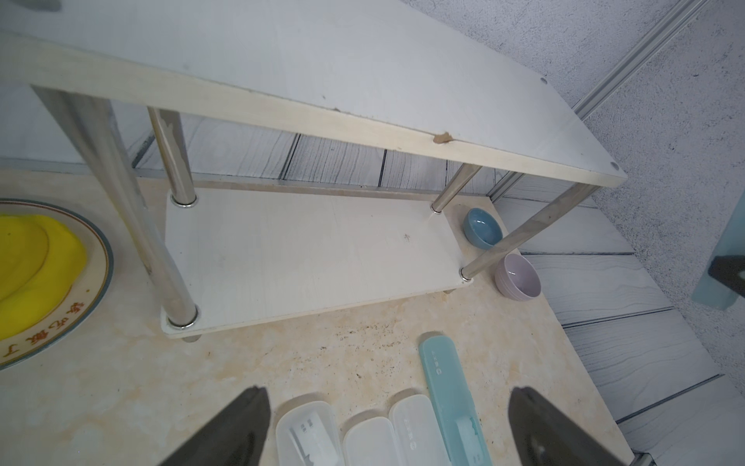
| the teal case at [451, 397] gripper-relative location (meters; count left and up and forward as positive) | -0.12, -0.33, +0.23 |
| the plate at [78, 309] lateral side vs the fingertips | left |
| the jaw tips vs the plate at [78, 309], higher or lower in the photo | lower |
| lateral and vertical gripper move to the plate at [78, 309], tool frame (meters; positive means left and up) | +0.34, -0.10 |
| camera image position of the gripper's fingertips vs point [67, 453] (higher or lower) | higher |
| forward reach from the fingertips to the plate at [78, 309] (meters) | 0.17 |
